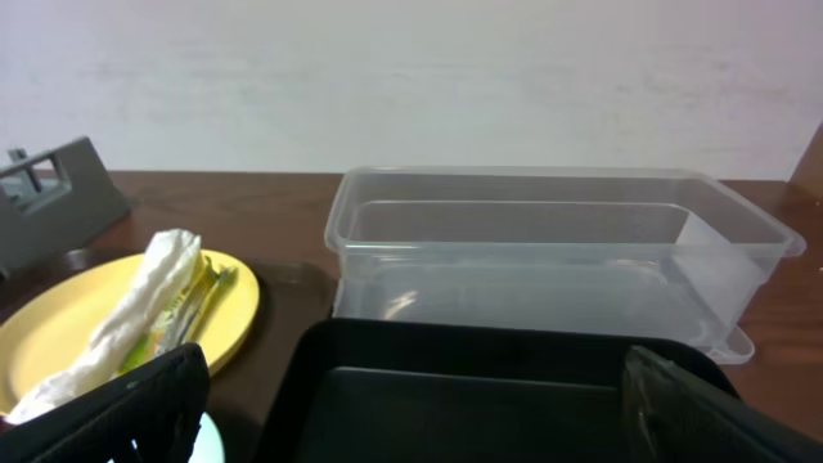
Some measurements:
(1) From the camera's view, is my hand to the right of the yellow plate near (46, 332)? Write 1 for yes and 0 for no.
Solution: 1
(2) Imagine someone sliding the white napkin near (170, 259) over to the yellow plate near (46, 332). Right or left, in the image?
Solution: left
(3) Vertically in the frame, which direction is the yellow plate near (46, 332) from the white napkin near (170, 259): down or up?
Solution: down
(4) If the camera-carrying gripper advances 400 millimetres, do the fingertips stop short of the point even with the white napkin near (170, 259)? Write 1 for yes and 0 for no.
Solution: 0
